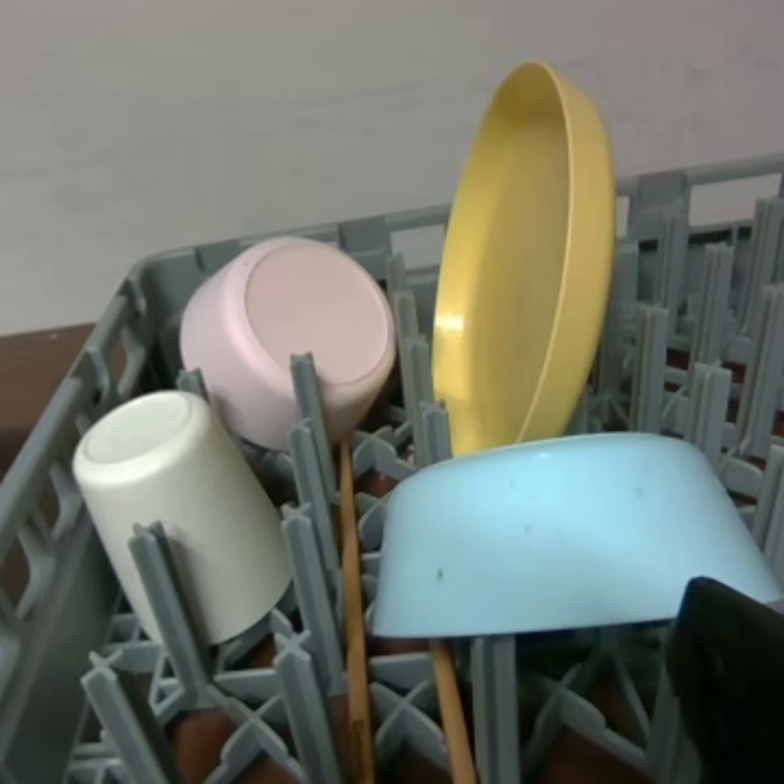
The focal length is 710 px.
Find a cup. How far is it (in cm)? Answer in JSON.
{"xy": [160, 469], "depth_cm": 25.1}
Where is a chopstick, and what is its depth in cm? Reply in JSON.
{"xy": [358, 682], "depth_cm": 25.5}
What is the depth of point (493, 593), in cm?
17.6
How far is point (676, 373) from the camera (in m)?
0.396
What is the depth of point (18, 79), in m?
0.533
